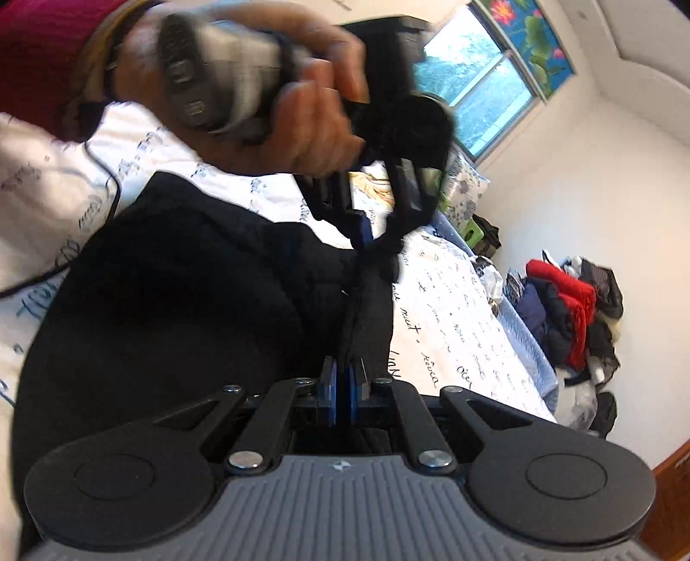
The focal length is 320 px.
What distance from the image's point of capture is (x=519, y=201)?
2.684 metres

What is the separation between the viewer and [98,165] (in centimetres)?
20.2

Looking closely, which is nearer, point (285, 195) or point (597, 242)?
point (285, 195)

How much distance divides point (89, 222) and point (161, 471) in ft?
0.654

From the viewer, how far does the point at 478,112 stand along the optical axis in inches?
91.44

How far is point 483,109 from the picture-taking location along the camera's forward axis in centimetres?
231.3

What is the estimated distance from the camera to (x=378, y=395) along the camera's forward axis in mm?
95

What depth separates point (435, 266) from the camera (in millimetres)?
645

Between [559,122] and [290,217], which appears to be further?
[559,122]

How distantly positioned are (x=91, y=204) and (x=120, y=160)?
2.96 inches

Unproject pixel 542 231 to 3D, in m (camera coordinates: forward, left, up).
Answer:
(2.428, -1.762, 0.525)

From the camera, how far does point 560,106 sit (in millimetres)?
2218

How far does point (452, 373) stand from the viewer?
37.8cm

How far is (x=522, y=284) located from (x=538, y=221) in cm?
113.6

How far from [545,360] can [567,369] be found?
104.8cm

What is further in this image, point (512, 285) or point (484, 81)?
point (484, 81)

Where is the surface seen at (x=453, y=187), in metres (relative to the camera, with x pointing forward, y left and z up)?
(2.312, -0.859, 0.797)

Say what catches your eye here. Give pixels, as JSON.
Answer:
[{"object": "red sleeve", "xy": [48, 48]}]
